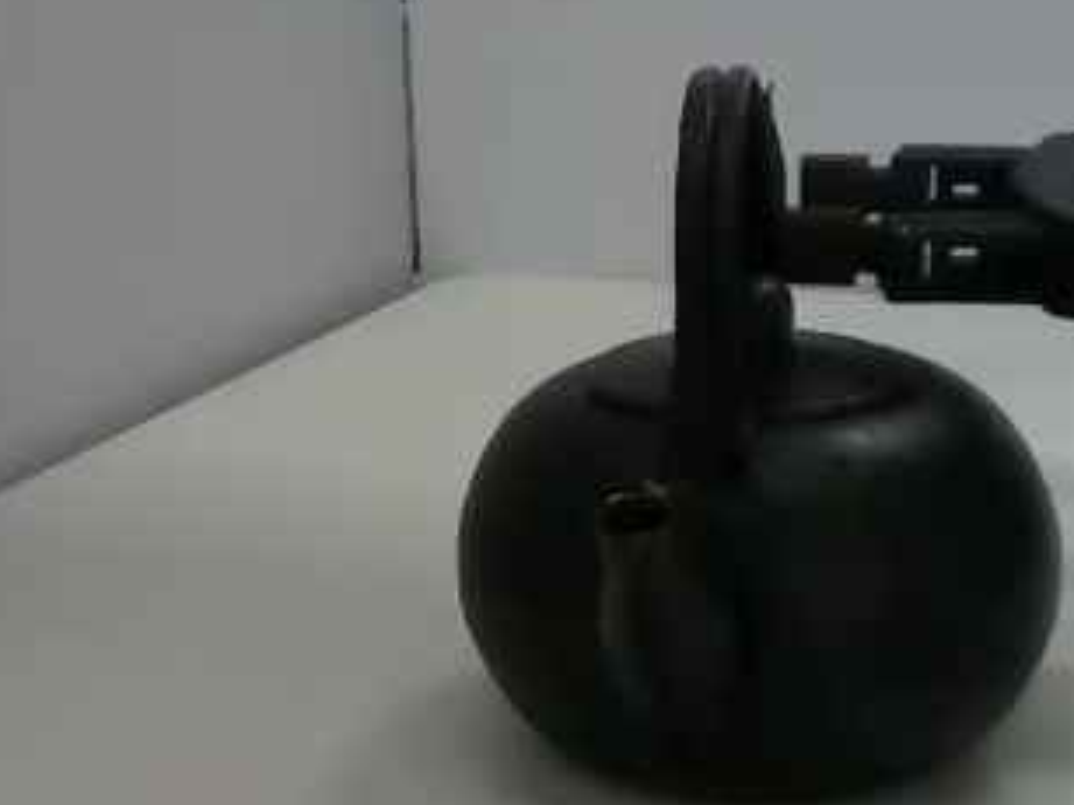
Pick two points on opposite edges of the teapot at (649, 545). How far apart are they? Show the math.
Physical size ≈ 11.7 cm
Edges: (489, 662), (913, 353)
Size in pixels = sqrt((913 - 489)^2 + (662 - 353)^2) = 525 px
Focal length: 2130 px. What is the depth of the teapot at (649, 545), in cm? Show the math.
Distance = focal length * physical size / size in pixels = 2130 * 11.7 / 525 = 47.5 cm
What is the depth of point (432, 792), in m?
0.486
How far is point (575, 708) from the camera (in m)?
0.463
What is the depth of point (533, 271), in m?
0.994
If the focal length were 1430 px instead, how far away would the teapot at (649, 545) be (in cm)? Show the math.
Distance = focal length * physical size / size in pixels = 1430 * 11.7 / 525 = 31.9 cm
